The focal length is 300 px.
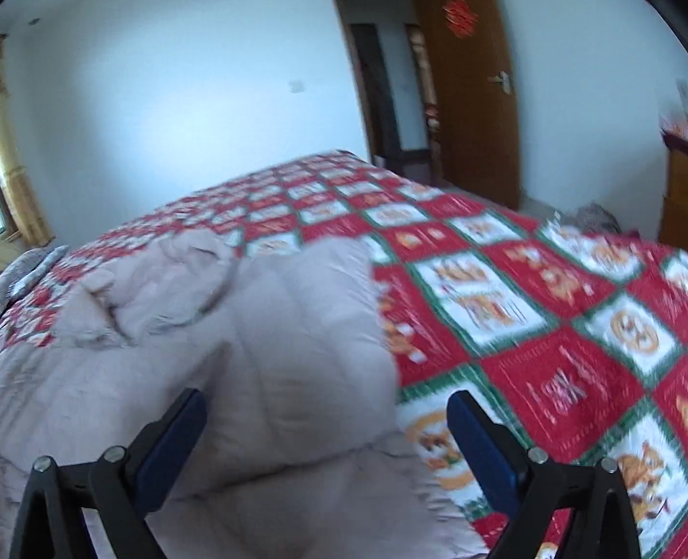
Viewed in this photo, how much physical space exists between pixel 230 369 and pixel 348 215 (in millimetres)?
352

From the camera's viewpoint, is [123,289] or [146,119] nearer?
[123,289]

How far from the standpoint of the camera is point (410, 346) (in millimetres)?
219

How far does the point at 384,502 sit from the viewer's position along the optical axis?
0.359ft

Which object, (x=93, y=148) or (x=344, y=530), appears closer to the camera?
(x=344, y=530)

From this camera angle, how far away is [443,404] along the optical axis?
0.171 metres

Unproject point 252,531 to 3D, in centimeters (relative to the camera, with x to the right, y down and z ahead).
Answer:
(-4.2, 11.9, 9.8)

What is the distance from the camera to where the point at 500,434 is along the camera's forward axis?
0.071m

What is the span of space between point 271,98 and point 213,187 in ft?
3.718

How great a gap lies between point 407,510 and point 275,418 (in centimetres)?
8.4

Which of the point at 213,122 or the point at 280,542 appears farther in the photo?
the point at 213,122

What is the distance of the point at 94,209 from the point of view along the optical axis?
1.697 meters

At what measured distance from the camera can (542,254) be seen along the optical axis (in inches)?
11.47

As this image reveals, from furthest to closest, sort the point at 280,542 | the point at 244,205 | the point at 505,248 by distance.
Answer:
1. the point at 244,205
2. the point at 505,248
3. the point at 280,542

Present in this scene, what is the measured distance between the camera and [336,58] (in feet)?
5.834

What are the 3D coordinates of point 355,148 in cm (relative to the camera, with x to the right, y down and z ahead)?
(9.9, -102.7, 216.0)

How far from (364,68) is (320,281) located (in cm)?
405.2

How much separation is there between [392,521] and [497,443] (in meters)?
0.074

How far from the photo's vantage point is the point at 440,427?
157 mm

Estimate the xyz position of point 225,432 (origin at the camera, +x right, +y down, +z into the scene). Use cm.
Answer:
(-6.6, 8.5, 14.1)

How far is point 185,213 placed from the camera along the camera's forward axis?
825 millimetres

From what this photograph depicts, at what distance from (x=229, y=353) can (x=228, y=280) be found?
127 millimetres

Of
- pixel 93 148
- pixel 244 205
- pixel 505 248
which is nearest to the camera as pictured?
pixel 505 248
